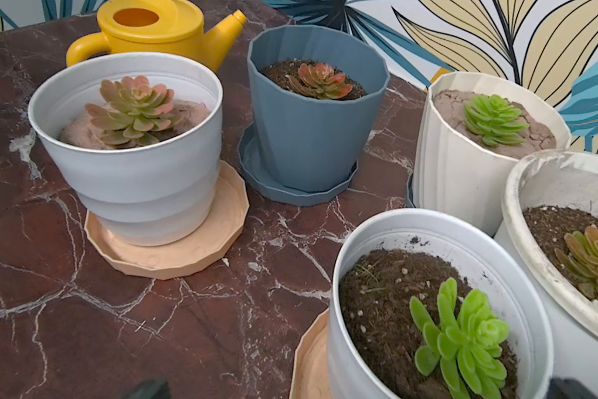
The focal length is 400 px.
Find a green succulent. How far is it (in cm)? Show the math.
Position in the image: (462, 347)
Edges: (417, 350), (501, 342)
Apparent size = √((501 - 417)² + (350 - 342)²) = 84 px
Real size ≈ 4.7 cm
Distance = focal length · real size / apparent size = 400 · 4.7 / 84 = 22.4 cm
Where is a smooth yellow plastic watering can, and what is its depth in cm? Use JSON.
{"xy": [145, 22], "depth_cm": 39.9}
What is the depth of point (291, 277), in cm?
35.5
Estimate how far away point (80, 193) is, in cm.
28.1
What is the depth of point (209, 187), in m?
0.331
